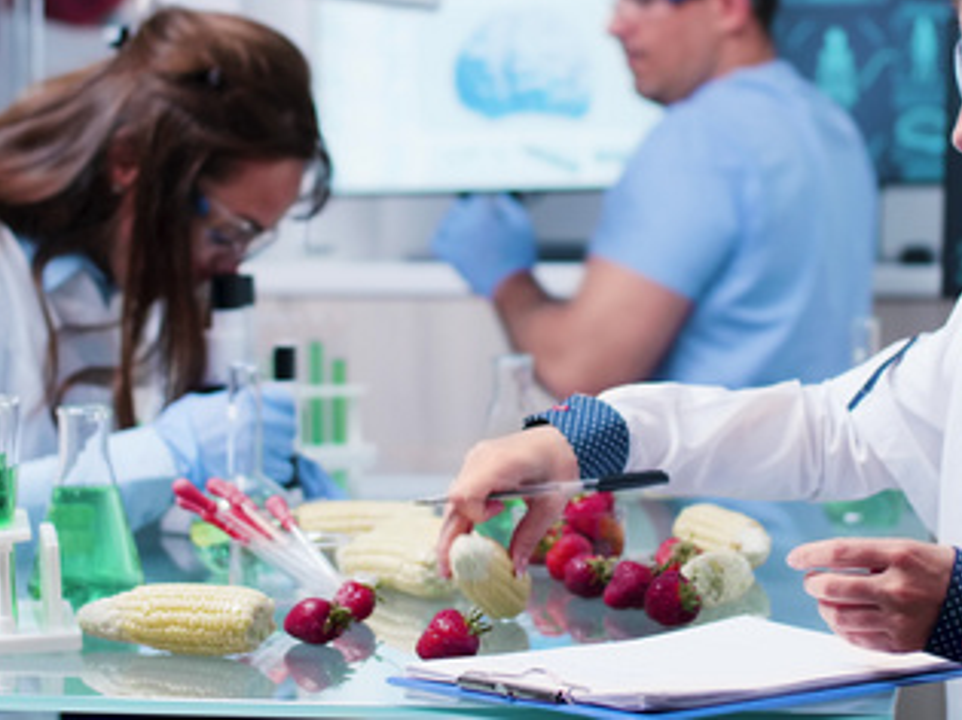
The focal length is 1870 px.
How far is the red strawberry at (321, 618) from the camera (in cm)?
156.3
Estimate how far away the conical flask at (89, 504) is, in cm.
173.7
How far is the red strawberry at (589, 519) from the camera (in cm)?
195.5
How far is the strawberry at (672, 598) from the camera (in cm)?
166.0
